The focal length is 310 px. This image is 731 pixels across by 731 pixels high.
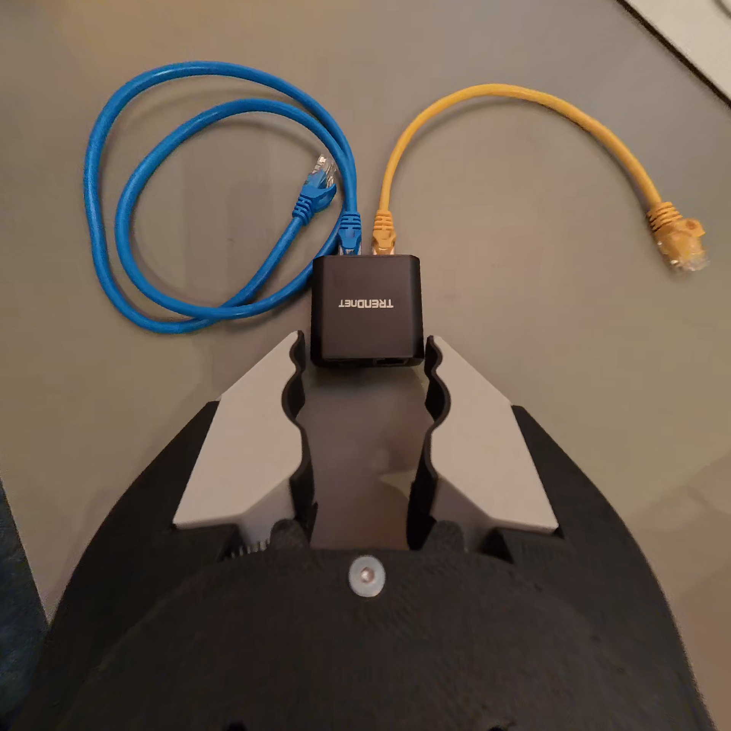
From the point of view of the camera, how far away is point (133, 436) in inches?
5.92

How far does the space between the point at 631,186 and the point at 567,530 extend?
8.40 inches

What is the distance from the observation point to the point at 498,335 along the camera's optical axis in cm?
16.1

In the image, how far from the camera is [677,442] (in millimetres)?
149

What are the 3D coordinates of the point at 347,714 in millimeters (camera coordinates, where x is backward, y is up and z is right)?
(-37, -42, -2)

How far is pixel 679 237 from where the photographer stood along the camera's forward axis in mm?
161

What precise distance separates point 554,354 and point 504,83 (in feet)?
0.579

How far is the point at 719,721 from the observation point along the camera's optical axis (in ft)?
0.412

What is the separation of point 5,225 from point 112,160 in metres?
0.069

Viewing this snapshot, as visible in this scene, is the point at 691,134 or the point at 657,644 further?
the point at 691,134

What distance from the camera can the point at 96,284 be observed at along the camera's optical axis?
0.548 ft

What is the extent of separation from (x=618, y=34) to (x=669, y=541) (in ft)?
1.001

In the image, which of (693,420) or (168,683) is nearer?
(168,683)

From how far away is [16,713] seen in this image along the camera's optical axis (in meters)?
0.160

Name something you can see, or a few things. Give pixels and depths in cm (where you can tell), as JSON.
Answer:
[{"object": "blue ethernet cord", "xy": [158, 237]}, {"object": "yellow ethernet cord", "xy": [512, 91]}, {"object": "small black switch", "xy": [366, 306], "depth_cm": 14.3}, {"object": "grey table", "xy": [554, 356], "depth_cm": 15.8}, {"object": "free plug", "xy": [676, 241], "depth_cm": 16.2}]

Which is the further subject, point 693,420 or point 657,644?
point 693,420

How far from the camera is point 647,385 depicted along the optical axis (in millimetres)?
155

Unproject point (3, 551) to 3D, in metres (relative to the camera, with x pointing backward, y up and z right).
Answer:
(-0.157, -0.096, -0.186)
